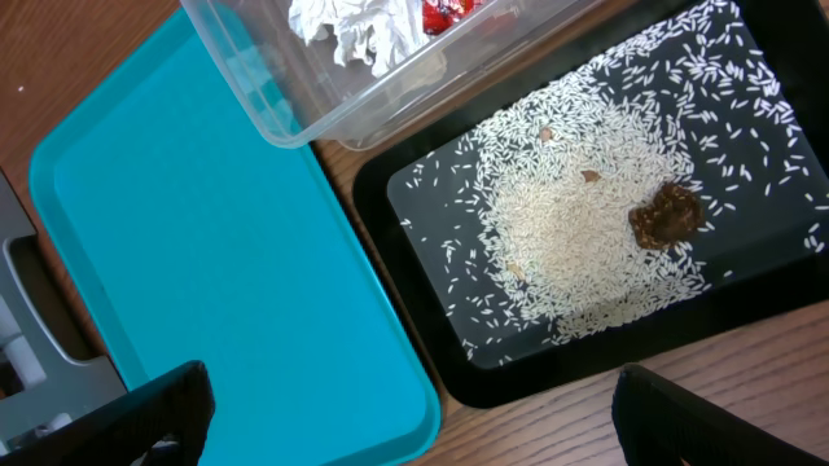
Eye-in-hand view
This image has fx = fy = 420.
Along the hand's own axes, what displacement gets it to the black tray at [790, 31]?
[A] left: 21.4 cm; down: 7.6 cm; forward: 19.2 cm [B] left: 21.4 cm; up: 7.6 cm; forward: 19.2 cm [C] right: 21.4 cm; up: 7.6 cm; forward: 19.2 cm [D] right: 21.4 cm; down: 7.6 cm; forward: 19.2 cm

C

